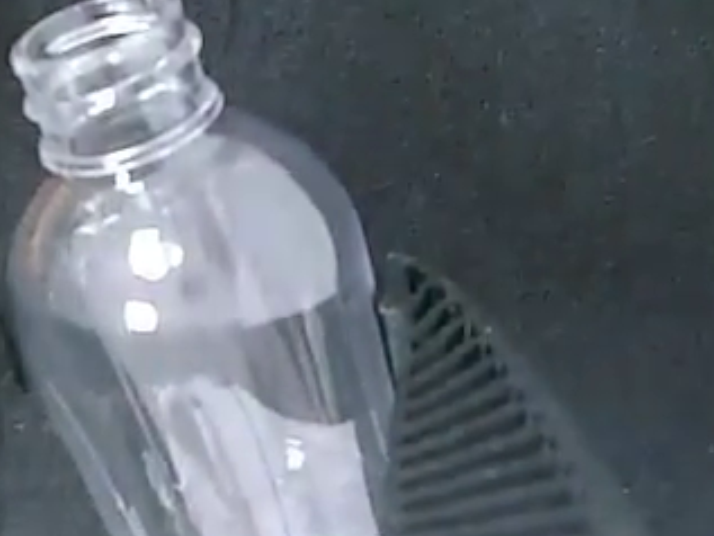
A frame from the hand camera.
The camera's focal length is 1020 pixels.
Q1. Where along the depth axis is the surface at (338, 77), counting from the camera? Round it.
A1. Around 19 cm.

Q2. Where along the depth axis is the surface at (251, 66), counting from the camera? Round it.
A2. Around 18 cm.

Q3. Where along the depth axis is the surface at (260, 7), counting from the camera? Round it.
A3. Around 18 cm.

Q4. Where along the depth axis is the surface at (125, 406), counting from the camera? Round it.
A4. Around 14 cm.

